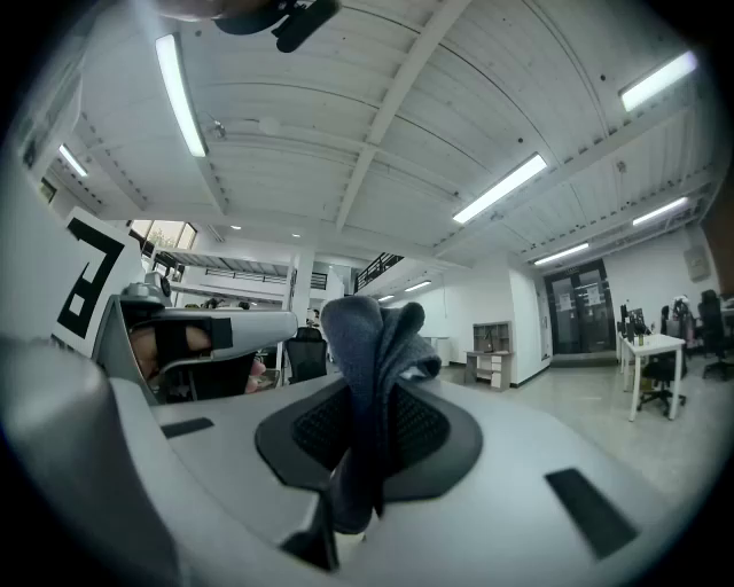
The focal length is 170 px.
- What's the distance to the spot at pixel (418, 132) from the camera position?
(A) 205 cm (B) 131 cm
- B
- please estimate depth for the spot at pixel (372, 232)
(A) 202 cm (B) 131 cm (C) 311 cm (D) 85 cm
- C
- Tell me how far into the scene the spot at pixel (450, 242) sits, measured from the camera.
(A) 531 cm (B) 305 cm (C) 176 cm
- B
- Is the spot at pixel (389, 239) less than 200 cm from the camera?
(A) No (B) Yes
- A
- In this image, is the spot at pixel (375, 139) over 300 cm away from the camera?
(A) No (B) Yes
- A
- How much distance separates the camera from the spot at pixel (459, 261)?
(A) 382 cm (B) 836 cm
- A
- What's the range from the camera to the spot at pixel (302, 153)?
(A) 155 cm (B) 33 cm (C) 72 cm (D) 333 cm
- A
